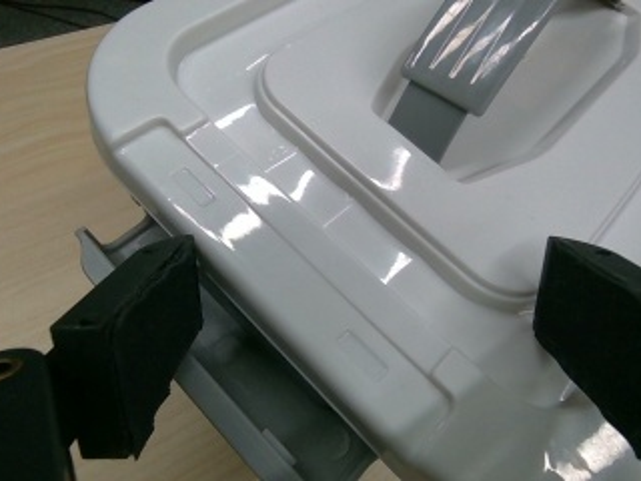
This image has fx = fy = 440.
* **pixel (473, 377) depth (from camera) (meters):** 0.09
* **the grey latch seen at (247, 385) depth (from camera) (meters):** 0.10
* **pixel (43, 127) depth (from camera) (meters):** 0.26
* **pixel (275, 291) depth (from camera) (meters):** 0.09
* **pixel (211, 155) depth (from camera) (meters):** 0.11
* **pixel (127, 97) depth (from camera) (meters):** 0.11
